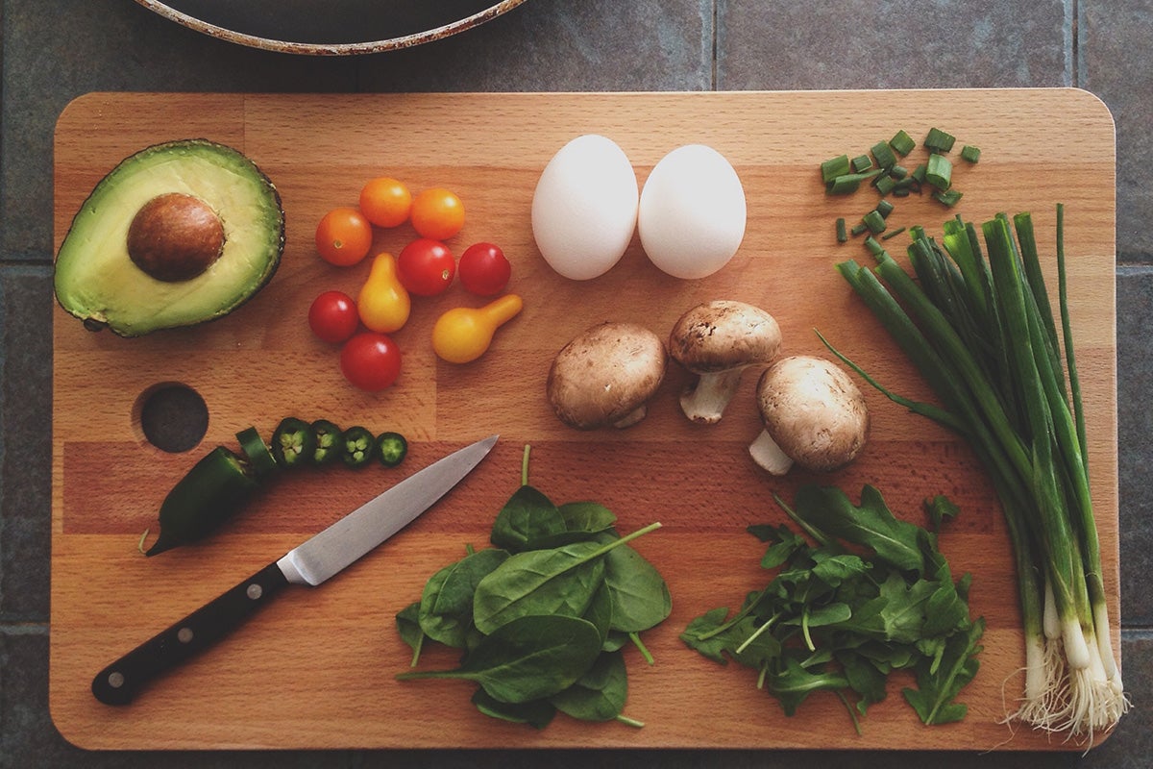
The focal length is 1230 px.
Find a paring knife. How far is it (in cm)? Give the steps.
Pixel: (289, 571)
Endpoints: (96, 695), (494, 443)
Apparent size = sqrt((494 - 96)^2 + (695 - 443)^2) = 471 px
Physical size: about 19.1 cm
Depth = focal length * physical size / apparent size = 1230 * 19.1 / 471 = 49.9 cm
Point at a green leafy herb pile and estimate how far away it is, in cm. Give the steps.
Pixel: (851, 610)
Endpoints: (694, 619), (982, 624)
Apparent size = sqrt((982 - 694)^2 + (624 - 619)^2) = 288 px
Physical size: about 11.5 cm
Depth = focal length * physical size / apparent size = 1230 * 11.5 / 288 = 49.1 cm
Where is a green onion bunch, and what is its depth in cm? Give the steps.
Pixel: (1011, 440)
Endpoints: (946, 224), (1099, 731)
Apparent size = sqrt((1099 - 946)^2 + (731 - 224)^2) = 530 px
Physical size: about 21.2 cm
Depth = focal length * physical size / apparent size = 1230 * 21.2 / 530 = 49.2 cm
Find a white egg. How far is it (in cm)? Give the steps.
Pixel: (586, 208)
Endpoints: (573, 279), (596, 134)
Apparent size = sqrt((596 - 573)^2 + (279 - 134)^2) = 147 px
Physical size: about 5.7 cm
Depth = focal length * physical size / apparent size = 1230 * 5.7 / 147 = 47.7 cm
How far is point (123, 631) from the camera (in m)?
0.507
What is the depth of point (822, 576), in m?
0.482
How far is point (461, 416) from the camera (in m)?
0.509
